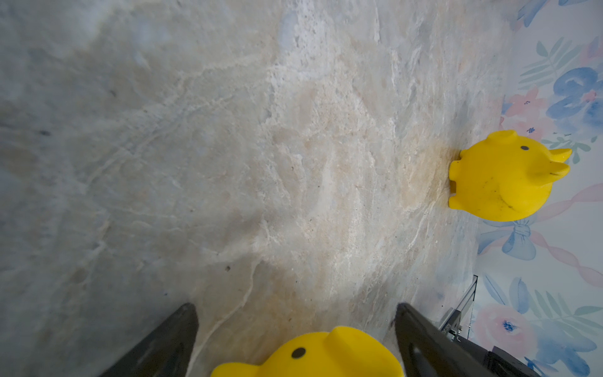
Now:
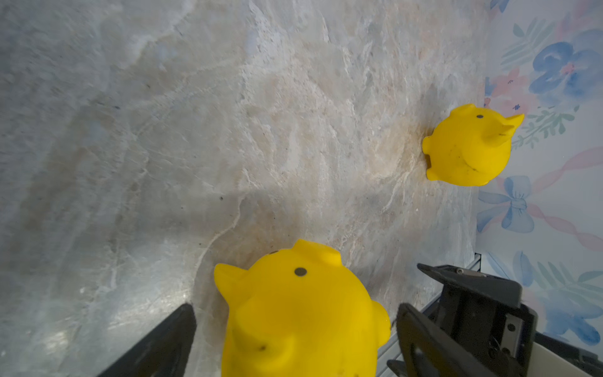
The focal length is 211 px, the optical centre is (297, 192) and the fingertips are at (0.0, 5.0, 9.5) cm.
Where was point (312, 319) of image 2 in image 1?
out of view
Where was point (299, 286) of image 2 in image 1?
out of view
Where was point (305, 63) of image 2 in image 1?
[351, 69]
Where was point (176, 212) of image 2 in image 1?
[156, 303]
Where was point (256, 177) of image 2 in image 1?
[278, 229]
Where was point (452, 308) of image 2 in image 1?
out of view
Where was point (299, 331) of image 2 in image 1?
out of view
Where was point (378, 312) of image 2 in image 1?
out of view
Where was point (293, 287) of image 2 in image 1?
out of view
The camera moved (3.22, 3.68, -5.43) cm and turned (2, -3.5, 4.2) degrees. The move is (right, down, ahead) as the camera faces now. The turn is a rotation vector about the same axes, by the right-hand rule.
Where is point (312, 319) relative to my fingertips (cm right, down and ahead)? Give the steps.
Match in image 1: out of view, so can't triangulate
Depth by eye ≈ 10.7 cm
Right of the camera ≈ 0.8 cm
Down from the camera ≈ 6.1 cm
Offset = (right, down, depth) − fingertips = (0.8, 6.1, 10.7) − (0.0, 5.0, 9.5) = (0.8, 1.1, 1.2) cm
If I closed now, would that point be between the fingertips? maybe
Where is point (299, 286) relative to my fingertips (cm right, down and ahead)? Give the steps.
Match in image 1: out of view, so can't triangulate
Depth by eye ≈ 11.8 cm
Right of the camera ≈ 0.2 cm
Down from the camera ≈ 5.0 cm
Offset = (right, down, depth) − fingertips = (0.2, 5.0, 11.8) − (0.0, 5.0, 9.5) = (0.2, 0.0, 2.3) cm
If I closed now, would that point be between the fingertips? no
